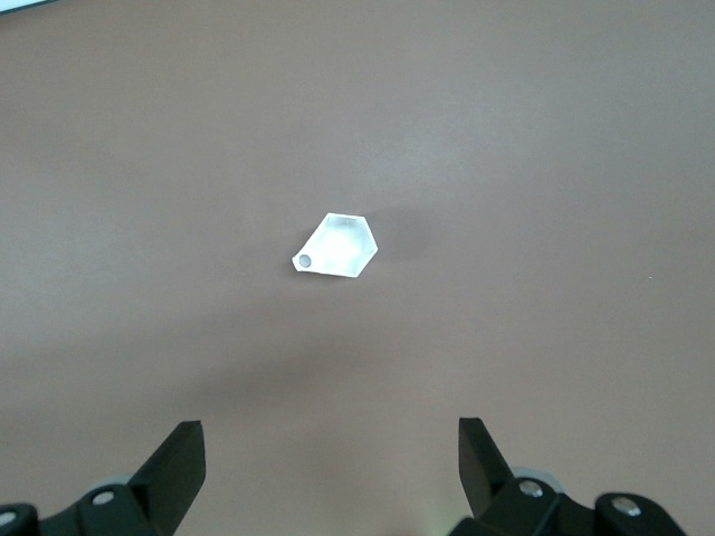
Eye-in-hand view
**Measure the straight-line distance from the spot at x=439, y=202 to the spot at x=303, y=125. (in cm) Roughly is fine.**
I get 22 cm.

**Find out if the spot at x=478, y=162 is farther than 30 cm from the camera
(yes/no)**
Yes.

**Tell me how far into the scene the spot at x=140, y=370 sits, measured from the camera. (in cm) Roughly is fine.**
That's 67 cm.

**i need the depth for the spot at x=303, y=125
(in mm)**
Looks like 616 mm.

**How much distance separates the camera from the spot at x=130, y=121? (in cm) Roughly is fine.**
62 cm, roughly.

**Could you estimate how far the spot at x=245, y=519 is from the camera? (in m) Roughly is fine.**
Around 0.70 m.

